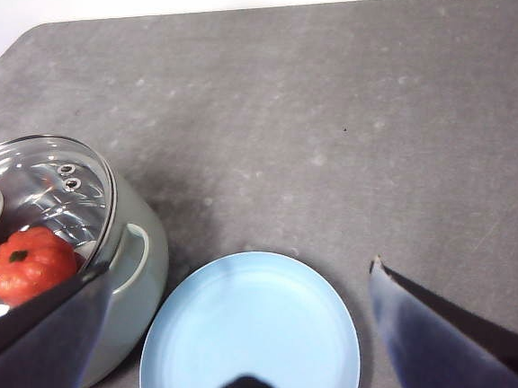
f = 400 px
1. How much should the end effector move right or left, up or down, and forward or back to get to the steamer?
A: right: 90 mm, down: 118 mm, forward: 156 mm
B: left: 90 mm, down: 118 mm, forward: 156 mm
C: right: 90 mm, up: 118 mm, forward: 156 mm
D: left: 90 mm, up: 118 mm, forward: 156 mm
B
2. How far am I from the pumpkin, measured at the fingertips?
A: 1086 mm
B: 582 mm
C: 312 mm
C
